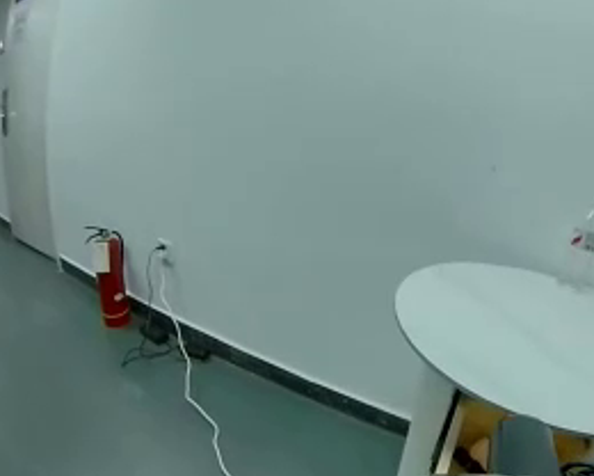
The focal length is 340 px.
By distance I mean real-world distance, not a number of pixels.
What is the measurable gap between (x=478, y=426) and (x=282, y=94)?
1.028m

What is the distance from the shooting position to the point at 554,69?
0.630 meters

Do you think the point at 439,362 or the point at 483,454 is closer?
the point at 439,362

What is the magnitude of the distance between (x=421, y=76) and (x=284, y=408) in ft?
3.877

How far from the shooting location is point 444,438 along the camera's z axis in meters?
0.448

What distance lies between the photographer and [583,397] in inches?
11.37

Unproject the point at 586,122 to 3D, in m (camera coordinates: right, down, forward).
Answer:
(0.617, -0.307, 0.601)

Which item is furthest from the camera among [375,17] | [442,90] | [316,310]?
[316,310]

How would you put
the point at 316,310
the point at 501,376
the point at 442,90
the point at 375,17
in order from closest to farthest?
the point at 501,376 → the point at 442,90 → the point at 375,17 → the point at 316,310

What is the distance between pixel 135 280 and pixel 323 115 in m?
1.294

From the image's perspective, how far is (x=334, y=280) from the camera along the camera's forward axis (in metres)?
1.095

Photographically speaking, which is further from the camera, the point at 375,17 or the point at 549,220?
the point at 375,17

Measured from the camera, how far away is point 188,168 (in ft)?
4.572

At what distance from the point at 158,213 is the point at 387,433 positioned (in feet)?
4.167

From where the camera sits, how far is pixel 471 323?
1.516 feet

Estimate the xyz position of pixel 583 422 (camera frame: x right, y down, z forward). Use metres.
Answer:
(0.302, 0.201, 0.251)

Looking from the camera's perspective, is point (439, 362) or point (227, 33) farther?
point (227, 33)

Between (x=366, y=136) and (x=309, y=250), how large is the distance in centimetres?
39.3

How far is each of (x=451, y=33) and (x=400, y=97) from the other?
0.203m

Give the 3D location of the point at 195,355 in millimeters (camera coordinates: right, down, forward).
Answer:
(-462, 489, 1540)

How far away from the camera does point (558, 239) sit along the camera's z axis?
0.675 metres

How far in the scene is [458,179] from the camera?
81.1 centimetres

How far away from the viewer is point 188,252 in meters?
1.498
